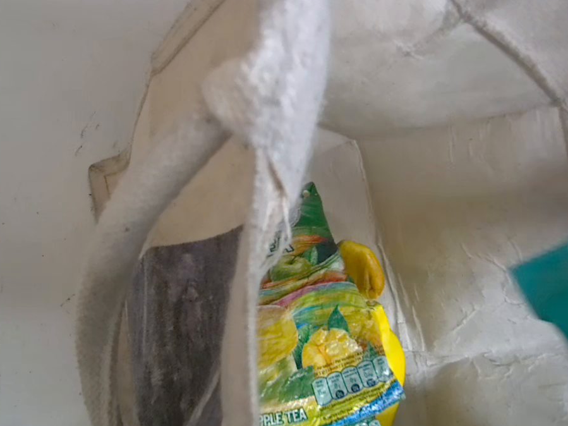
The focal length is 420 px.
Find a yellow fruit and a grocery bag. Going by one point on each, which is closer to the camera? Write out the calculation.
Yellow fruit: at (362, 267), depth ≈ 25.2 cm
Grocery bag: at (392, 54), depth ≈ 17.2 cm
Comparison: 17.2 < 25.2
Answer: grocery bag
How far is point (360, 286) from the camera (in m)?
0.25
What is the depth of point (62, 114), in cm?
34.5
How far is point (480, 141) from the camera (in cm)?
22.4
